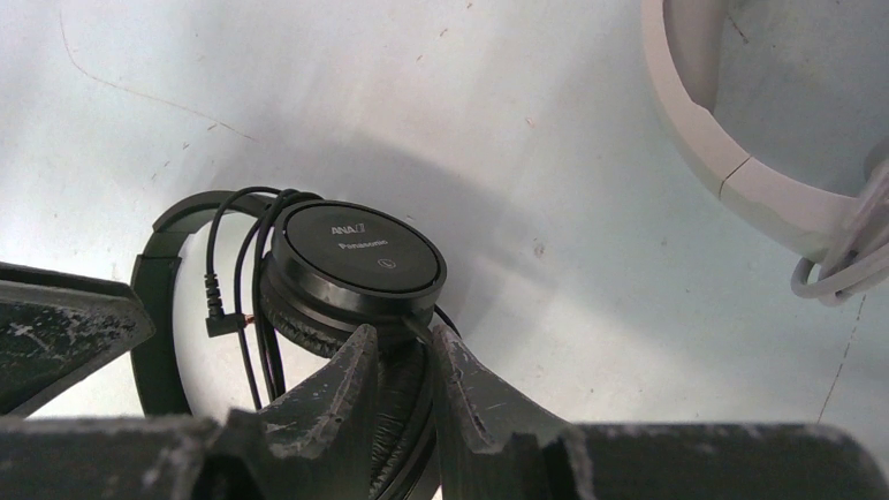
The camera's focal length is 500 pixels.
Suppose a camera move to centre the white headphones at pixel (829,225) is too small. Which side of centre will the white headphones at pixel (829,225) still be on, right or left? Answer in JSON.

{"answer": "right"}

To approach the small black headphones at pixel (351,267) from the side facing the white headphones at pixel (829,225), do I come in from the left or right, in the camera view? Answer in JSON.

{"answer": "right"}

